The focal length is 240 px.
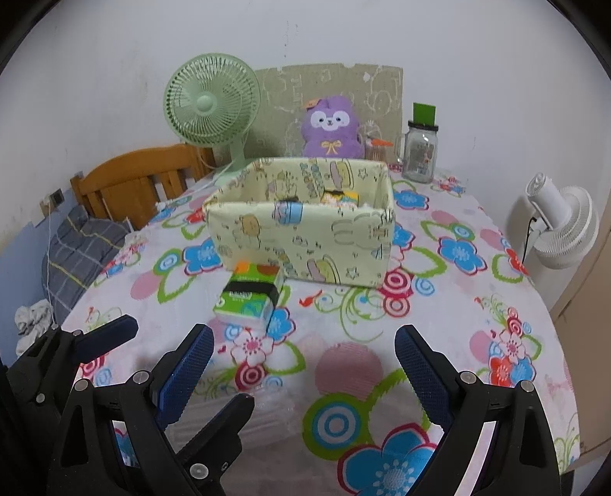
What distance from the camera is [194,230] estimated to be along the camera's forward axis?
38.4 centimetres

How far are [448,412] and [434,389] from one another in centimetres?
1.3

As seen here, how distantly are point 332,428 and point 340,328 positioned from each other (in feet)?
0.32

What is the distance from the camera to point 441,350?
0.598 ft

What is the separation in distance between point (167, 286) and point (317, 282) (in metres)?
0.20

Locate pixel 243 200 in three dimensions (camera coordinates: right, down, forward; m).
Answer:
(-0.082, -0.065, 0.307)

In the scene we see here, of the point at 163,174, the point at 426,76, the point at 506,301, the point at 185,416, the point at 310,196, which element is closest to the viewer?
the point at 185,416

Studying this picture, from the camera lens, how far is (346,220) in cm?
20.4

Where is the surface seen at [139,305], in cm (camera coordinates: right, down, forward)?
(-22.0, 7.3, 25.2)

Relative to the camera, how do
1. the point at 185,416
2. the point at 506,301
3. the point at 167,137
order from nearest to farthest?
the point at 185,416
the point at 506,301
the point at 167,137

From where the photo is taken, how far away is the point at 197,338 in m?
0.09

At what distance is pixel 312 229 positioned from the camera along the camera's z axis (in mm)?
218

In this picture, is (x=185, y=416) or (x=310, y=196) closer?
(x=185, y=416)

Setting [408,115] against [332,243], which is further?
[408,115]

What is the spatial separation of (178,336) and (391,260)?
0.879 ft

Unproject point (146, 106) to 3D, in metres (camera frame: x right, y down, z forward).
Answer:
(-0.542, -0.498, 0.578)

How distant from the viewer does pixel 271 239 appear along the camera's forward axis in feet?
0.77

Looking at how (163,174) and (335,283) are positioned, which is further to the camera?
(163,174)

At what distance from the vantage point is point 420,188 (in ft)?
1.53

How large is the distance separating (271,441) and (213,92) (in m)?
0.53

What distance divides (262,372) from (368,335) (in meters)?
0.10

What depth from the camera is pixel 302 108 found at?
1.856 ft

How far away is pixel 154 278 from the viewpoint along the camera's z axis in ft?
0.96
